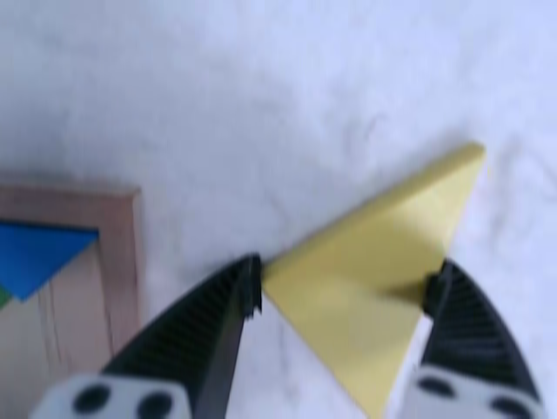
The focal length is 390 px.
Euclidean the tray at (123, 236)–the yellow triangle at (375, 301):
0.073 m
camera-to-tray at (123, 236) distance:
0.106 m
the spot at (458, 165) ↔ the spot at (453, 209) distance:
0.012 m
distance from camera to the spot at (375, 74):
0.095 m
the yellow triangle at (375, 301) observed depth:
0.116 m
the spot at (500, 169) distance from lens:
0.104 m
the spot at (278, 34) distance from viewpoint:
0.092 m
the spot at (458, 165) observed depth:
0.100 m
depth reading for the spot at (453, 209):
0.104 m
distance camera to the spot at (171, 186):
0.108 m
